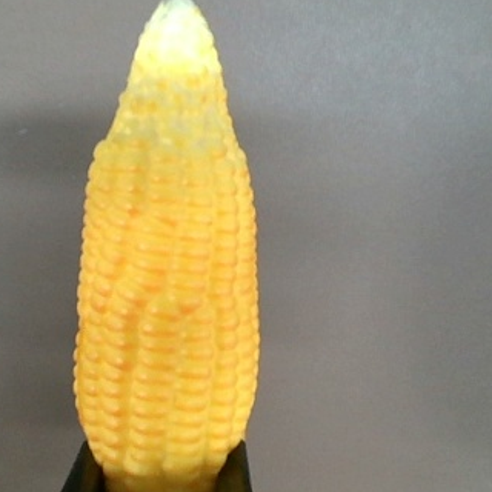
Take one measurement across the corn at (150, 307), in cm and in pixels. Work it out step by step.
True size ≈ 4.0 cm
Opposite edges: (79, 307), (257, 307)
Size in pixels = 257 - 79 = 178 px
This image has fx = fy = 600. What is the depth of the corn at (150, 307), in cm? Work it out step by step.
Distance from the camera = focal length * true size / size in pixels = 600 * 4.0 / 178 = 13.5 cm
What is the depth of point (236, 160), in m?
0.129
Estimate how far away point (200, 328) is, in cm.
12.5
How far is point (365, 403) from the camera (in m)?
0.319
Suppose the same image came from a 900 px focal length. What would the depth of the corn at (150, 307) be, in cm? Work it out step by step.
Distance from the camera = focal length * true size / size in pixels = 900 * 4.0 / 178 = 20.2 cm
